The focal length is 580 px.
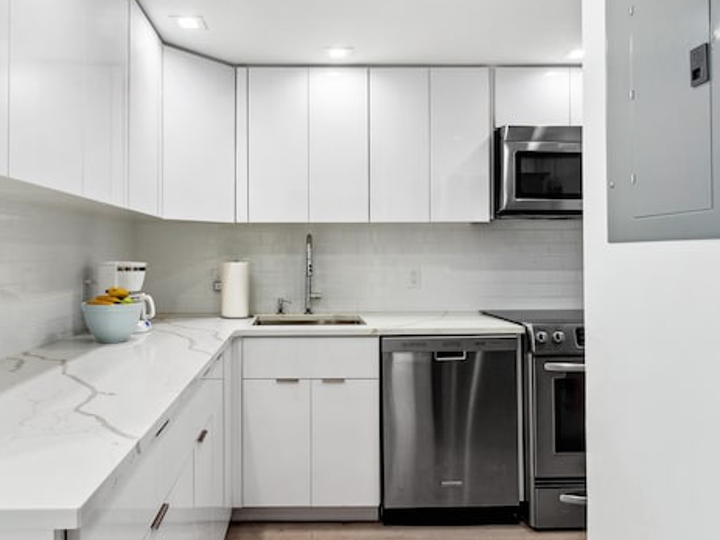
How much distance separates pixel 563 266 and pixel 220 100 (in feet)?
7.12

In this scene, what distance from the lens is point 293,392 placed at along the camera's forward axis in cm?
275

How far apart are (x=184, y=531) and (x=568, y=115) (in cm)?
272

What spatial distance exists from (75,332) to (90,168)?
3.04ft

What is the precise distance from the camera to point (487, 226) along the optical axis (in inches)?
135

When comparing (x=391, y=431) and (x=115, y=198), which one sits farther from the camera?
(x=391, y=431)

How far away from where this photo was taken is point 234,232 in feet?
10.9

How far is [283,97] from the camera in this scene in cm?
306

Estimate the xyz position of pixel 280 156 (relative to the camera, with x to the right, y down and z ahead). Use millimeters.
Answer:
(-423, -603, 3047)

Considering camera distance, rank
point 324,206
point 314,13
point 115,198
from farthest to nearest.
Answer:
1. point 324,206
2. point 314,13
3. point 115,198

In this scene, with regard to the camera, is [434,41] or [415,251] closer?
[434,41]

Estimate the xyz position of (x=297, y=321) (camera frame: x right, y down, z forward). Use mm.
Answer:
(-347, 284, 3201)

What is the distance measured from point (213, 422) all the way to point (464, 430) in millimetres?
1220

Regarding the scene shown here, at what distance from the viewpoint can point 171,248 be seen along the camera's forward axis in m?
3.31

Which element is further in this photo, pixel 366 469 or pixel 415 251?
pixel 415 251

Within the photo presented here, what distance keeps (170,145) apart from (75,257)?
722 millimetres

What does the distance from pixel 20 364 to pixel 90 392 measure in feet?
1.60

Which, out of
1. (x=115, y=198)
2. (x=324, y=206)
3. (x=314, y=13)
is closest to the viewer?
(x=115, y=198)

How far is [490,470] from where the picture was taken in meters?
2.79

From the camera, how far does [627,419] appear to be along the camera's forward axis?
112 cm

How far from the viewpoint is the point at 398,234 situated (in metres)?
3.40

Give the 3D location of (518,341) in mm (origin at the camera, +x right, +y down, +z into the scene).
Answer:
(761, 343, 2811)

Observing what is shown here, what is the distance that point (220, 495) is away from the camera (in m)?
2.30
